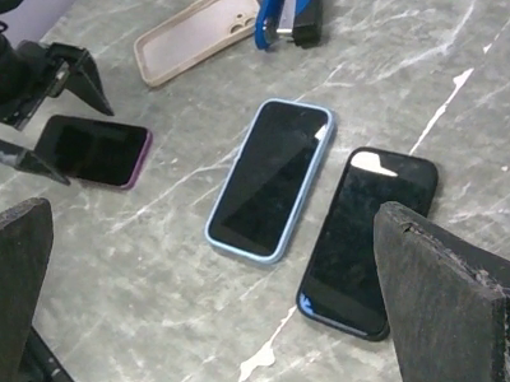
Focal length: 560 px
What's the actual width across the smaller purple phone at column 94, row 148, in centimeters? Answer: 7.1
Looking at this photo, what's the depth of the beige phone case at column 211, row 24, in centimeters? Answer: 62.5
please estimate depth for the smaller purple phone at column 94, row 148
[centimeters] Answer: 60.2
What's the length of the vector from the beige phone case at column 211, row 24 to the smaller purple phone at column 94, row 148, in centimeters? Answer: 18.9
